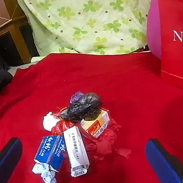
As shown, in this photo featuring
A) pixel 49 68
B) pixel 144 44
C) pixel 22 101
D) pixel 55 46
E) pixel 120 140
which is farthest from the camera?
pixel 55 46

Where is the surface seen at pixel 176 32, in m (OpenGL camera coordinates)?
(0.263, 0.182, -0.374)

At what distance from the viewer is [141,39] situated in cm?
91.4

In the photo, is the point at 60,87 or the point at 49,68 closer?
the point at 60,87

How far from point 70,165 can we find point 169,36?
18.78 inches

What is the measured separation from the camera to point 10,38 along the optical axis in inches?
40.11

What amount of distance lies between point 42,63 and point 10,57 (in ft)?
1.66

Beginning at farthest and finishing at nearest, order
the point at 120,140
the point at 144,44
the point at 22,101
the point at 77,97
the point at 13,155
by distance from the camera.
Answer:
the point at 144,44 → the point at 22,101 → the point at 77,97 → the point at 120,140 → the point at 13,155

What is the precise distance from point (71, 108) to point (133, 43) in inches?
28.73

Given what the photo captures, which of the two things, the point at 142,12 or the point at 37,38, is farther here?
the point at 37,38

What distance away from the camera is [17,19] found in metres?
0.97

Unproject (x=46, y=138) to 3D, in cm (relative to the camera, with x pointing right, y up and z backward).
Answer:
(-12.5, -13.1, -38.8)

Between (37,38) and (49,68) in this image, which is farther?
(37,38)

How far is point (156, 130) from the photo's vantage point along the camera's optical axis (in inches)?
14.05

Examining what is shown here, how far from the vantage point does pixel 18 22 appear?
39.59 inches

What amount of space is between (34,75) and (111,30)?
59.0 centimetres

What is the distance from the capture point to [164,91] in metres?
0.47

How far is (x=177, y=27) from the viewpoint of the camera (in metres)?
0.36

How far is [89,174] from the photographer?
30.8 cm

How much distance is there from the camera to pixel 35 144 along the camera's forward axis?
43.4 cm

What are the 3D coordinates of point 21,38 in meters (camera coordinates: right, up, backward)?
(-0.555, 0.430, -1.037)

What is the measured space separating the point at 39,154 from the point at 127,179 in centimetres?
22.9

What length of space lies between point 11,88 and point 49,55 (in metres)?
0.31
